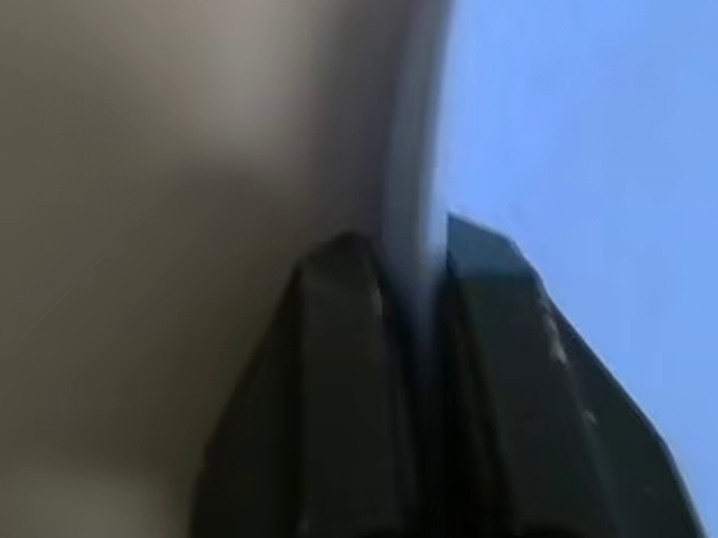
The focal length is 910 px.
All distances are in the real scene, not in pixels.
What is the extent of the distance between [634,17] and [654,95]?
1.2cm

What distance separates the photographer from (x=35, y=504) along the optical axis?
8.4 cm

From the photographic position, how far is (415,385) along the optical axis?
7.8cm

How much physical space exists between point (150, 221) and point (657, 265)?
0.07 m

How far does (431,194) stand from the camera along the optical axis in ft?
0.31

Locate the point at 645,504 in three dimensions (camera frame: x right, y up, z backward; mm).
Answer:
(20, -16, -66)

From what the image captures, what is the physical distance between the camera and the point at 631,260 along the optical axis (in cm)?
12.3

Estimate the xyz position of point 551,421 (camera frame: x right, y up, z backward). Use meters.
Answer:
(0.014, -0.011, -0.067)

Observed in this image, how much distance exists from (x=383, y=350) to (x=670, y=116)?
0.08 metres

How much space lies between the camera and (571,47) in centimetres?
12.2

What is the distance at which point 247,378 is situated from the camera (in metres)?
0.07

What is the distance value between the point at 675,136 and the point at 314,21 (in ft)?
0.18

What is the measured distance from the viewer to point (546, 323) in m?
0.07

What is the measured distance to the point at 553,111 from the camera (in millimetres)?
118

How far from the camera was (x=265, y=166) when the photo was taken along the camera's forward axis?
0.11 m

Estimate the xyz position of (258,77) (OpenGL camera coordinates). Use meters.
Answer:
(-0.012, 0.023, -0.108)

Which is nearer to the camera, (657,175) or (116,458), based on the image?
(116,458)

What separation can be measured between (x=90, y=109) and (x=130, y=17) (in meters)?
0.01

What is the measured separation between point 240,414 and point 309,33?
62 millimetres

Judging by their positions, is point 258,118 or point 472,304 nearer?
point 472,304
